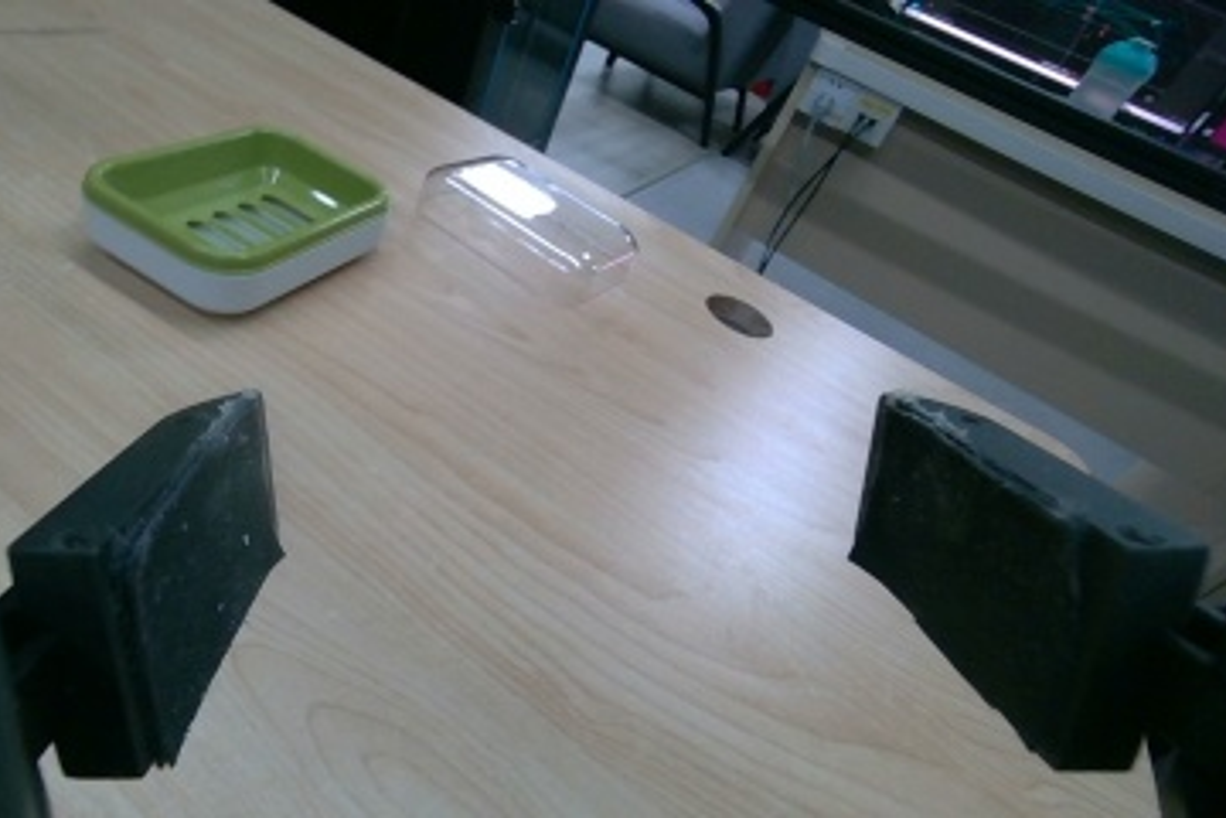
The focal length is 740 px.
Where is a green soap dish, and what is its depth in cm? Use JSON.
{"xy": [233, 213], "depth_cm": 37.9}
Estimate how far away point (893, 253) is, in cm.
143.5
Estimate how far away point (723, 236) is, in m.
1.584
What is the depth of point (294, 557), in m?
0.245
